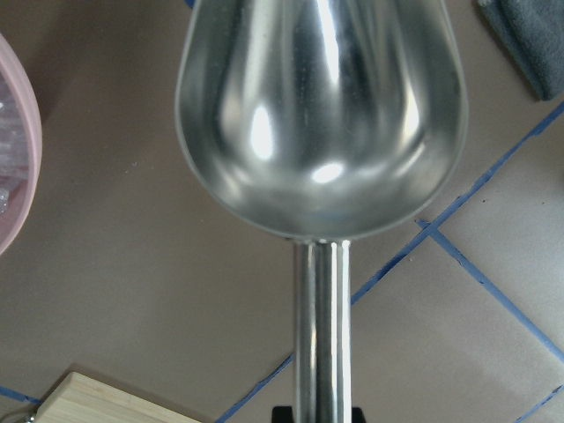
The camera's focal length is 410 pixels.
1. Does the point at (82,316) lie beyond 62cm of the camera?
Nope
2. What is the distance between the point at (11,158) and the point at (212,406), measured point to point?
Approximately 35.0cm.
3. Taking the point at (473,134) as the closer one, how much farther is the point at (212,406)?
Around 9.1cm deeper.
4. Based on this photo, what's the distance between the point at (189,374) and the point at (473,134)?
Close to 37.6cm.
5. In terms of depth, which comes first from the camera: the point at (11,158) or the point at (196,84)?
The point at (196,84) is closer to the camera.
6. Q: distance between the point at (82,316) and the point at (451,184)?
roughly 37.2cm
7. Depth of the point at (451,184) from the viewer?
39.6cm, roughly.
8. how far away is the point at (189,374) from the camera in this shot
43.8cm from the camera.
